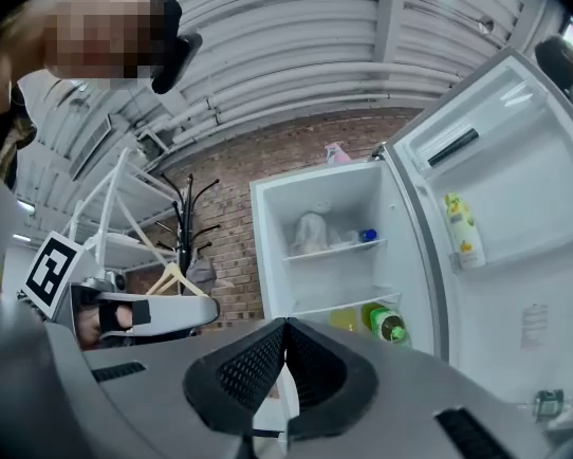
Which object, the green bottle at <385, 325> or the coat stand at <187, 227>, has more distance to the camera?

The coat stand is the farther one.

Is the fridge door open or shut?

Wide open

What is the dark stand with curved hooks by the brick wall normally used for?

Hanging coats and bags

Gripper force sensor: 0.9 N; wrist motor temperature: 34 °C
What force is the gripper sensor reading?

The gripper force sensor reads 0.9 N.

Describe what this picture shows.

A gripper's camera looks into an open white fridge holding a few bottles and other items, with a brick wall and a coat stand behind it.

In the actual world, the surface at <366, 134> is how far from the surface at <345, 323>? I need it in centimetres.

Roughly 141 cm.

